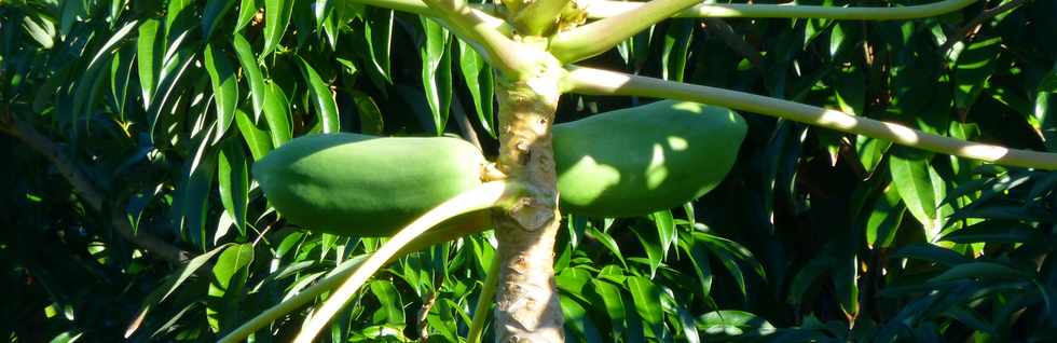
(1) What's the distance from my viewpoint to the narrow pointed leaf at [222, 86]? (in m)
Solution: roughly 3.15 m
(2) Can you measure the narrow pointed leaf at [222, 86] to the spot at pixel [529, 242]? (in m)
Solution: roughly 1.52 m
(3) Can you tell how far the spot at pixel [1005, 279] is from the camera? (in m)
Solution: roughly 2.90 m
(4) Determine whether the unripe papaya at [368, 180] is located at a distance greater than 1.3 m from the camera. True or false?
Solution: true
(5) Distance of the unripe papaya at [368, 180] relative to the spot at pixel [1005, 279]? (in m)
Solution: roughly 1.42 m
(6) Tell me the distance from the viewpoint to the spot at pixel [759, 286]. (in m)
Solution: roughly 3.92 m
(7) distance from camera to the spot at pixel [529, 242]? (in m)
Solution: roughly 1.73 m
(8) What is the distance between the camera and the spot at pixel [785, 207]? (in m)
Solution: roughly 3.82 m
